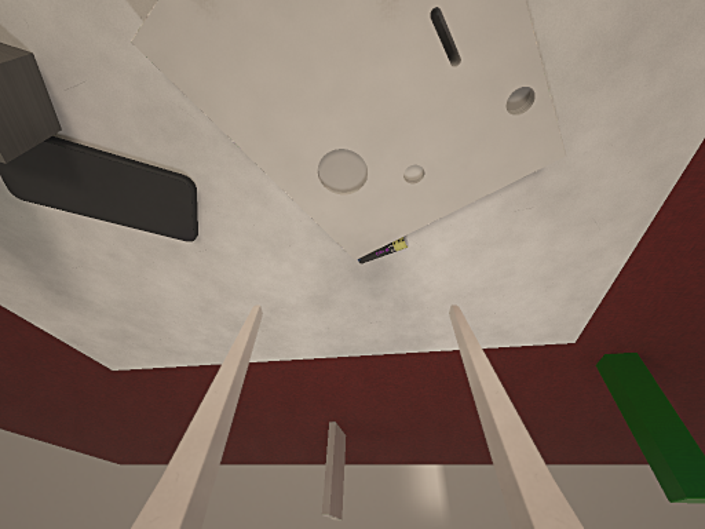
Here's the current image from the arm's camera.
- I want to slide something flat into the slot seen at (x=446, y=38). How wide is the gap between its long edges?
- 0.6 cm
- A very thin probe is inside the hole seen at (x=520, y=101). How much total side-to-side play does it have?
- 1.6 cm
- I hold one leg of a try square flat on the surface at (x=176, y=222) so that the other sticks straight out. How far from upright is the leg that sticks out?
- 0°
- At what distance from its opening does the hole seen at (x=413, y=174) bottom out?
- 0.5 cm
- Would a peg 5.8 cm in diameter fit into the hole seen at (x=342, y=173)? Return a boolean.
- false
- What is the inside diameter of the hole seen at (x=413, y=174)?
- 1.5 cm
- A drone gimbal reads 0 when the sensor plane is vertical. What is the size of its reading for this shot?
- 44°
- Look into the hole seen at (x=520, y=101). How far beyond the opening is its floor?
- 0.8 cm
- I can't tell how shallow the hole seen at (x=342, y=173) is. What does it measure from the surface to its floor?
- 0.4 cm
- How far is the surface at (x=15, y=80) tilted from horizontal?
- 90°
